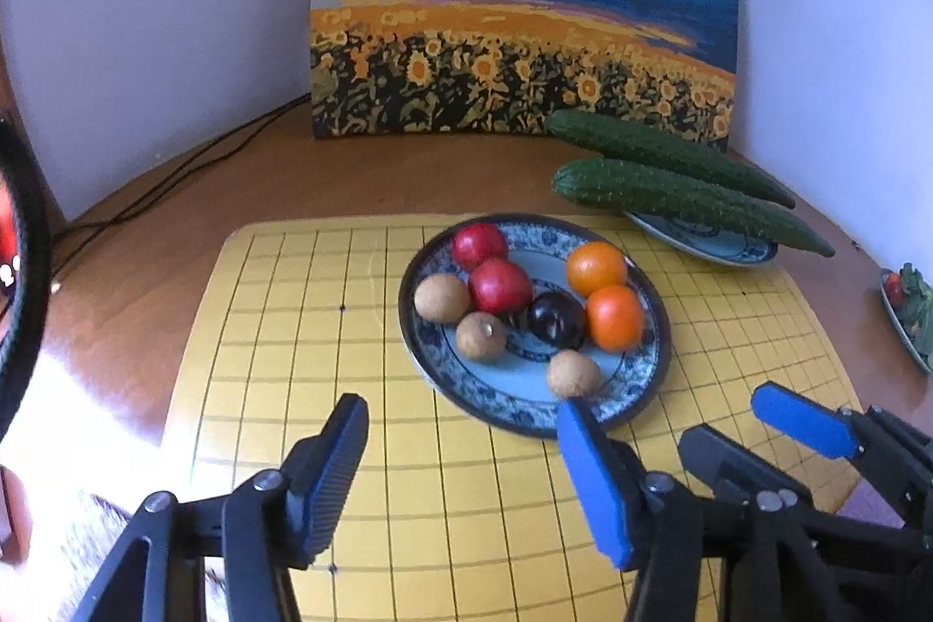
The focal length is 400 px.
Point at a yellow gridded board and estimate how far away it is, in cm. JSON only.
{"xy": [464, 578], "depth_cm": 12.8}
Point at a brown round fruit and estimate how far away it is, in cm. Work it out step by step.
Pixel: (442, 294)
Edges: (413, 298), (470, 298)
Size in the image = 470 - 413 = 57 px
True size ~ 2.7 cm
Depth = focal length * true size / size in the image = 400 * 2.7 / 57 = 18.9 cm
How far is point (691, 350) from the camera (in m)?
0.21
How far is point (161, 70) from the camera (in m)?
0.26
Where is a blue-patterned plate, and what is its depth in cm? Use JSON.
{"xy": [723, 245], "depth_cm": 26.7}
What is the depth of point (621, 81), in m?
0.35
